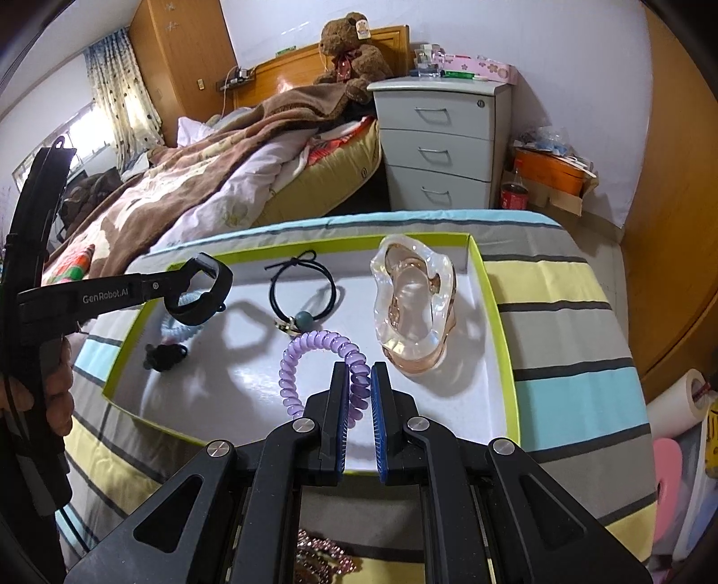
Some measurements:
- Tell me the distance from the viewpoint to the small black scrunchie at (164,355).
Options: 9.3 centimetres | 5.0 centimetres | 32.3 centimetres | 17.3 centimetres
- 17.3 centimetres
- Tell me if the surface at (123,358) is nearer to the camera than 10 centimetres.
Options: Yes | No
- No
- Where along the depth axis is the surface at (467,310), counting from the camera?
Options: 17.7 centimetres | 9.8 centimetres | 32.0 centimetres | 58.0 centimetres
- 17.7 centimetres
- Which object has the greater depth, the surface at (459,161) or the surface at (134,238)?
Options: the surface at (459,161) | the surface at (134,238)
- the surface at (459,161)
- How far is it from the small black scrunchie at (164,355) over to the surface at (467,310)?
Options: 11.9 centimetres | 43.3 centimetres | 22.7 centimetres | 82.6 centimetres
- 22.7 centimetres
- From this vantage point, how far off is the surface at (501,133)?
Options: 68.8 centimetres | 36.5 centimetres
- 68.8 centimetres
